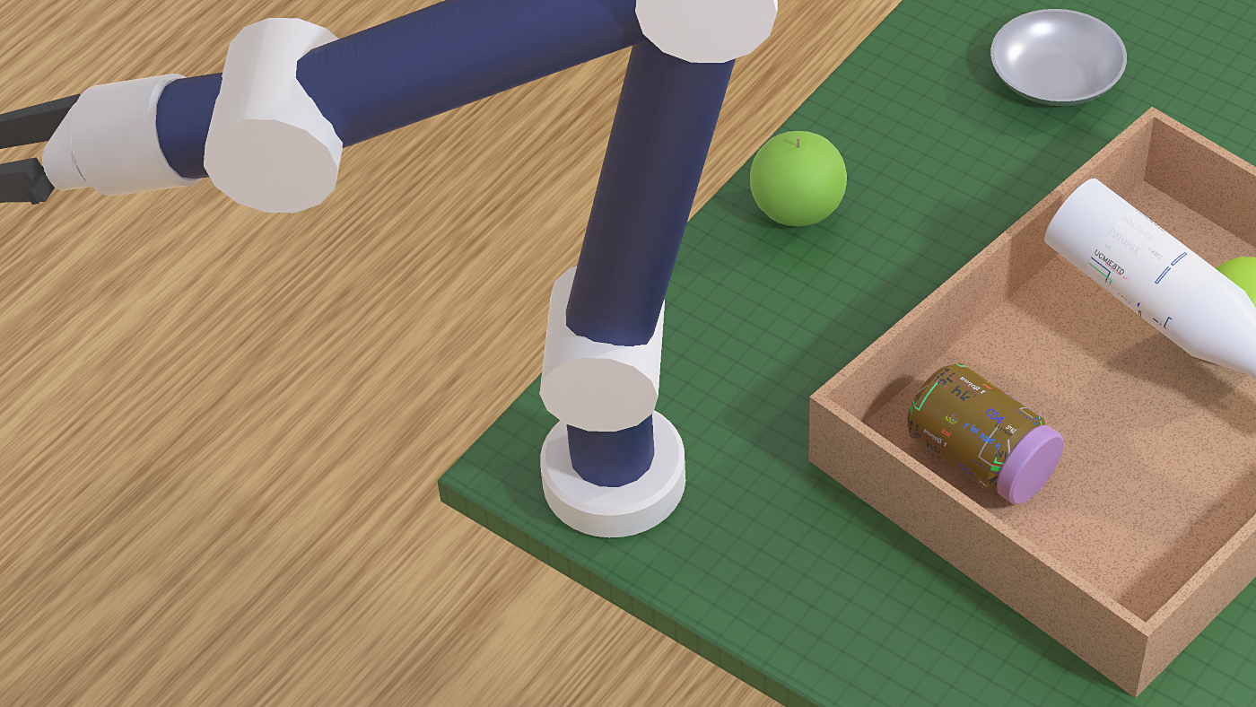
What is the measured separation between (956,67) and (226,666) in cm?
101.2

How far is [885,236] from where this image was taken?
6.443 feet

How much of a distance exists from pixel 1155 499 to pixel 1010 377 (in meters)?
0.15

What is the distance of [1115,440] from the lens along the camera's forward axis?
1.82 meters

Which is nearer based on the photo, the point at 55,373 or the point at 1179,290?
the point at 1179,290

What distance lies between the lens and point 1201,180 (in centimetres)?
193.4

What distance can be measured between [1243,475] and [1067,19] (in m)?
0.48

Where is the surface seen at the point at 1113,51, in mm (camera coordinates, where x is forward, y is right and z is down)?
(2063, 407, -253)

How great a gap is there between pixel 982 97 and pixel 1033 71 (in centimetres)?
5.1

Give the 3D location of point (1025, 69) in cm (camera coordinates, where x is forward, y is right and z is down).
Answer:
(207.3, 33.5, -23.9)

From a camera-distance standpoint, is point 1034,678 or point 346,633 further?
point 346,633

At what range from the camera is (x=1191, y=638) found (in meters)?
1.70

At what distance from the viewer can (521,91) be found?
3.09 meters

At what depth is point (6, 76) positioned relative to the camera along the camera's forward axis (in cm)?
314.8

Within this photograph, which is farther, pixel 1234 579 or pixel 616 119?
pixel 1234 579

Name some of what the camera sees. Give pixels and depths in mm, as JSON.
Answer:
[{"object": "jar", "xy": [984, 433], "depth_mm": 1751}]

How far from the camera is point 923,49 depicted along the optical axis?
2.10 meters

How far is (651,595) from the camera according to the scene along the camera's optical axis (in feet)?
5.75
